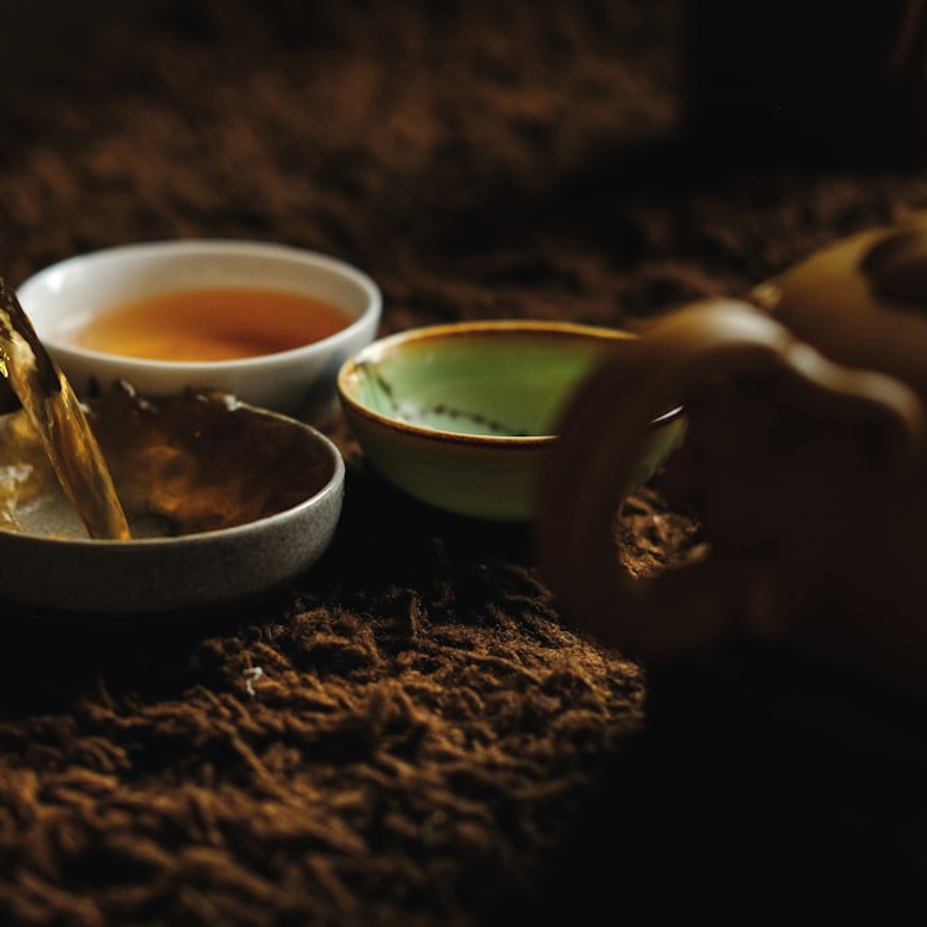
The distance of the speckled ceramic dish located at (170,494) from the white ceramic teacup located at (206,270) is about 0.083 m.
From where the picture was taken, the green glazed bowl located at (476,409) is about 0.411 m away.
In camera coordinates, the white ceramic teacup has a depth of 0.452 m.
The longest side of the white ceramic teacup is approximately 0.072 m.
